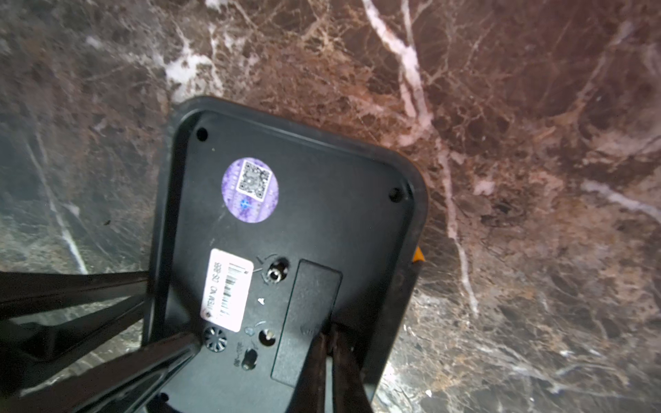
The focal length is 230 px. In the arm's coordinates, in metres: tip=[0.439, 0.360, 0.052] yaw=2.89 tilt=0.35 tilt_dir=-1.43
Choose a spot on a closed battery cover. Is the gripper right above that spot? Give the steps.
Closed battery cover: at (307, 314)
Going straight down, the gripper lands at: (338, 298)
Error right in the image ≈ -0.008 m
Error up in the image ≈ 0.012 m, after correcting for the viewing angle (in raw pixels, the point is below the landing spot)
Image right, in the arm's axes = (cos(yaw), sin(yaw)) = (cos(2.89), sin(2.89)) = (-0.969, 0.249)
Image up, in the arm's axes = (-sin(yaw), cos(yaw)) = (-0.249, -0.969)
Move = error right × image right + error up × image up = -0.008 × (-0.969, 0.249) + 0.012 × (-0.249, -0.969) = (0.005, -0.014) m
New position = tip + move = (0.439, 0.360) + (0.005, -0.014) = (0.444, 0.346) m
Length of the move = √(0.005² + (-0.014)²) = 0.015 m
Lined up (within 0.02 m)? 0.015 < 0.02, so yes
